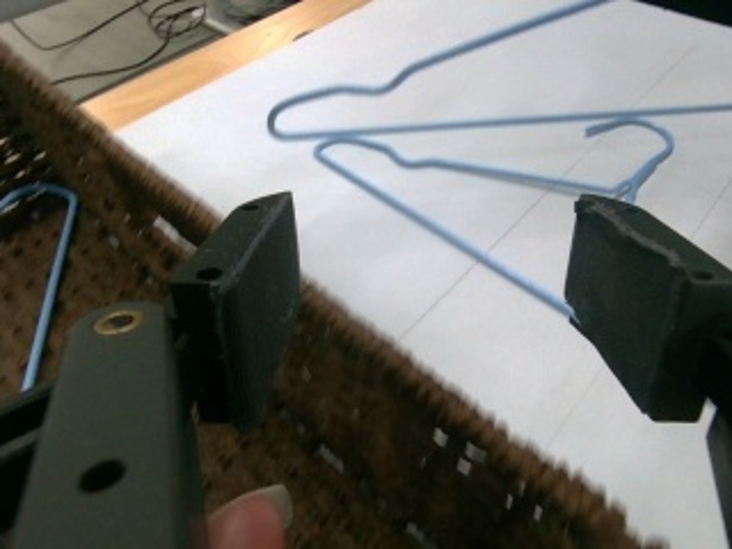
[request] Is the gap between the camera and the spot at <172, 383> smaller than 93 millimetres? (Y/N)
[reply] Y
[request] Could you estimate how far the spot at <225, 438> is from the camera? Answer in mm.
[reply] 238 millimetres
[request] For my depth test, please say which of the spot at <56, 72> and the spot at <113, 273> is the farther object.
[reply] The spot at <56, 72>
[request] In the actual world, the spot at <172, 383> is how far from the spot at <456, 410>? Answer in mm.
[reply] 75 millimetres
